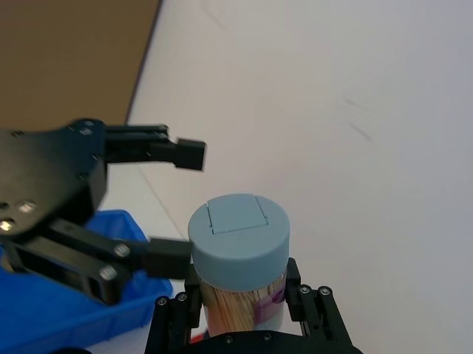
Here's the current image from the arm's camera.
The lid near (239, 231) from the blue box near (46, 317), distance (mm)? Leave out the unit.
359

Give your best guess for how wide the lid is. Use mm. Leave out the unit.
41

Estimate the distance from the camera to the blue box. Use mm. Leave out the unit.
354

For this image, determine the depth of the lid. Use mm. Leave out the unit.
125

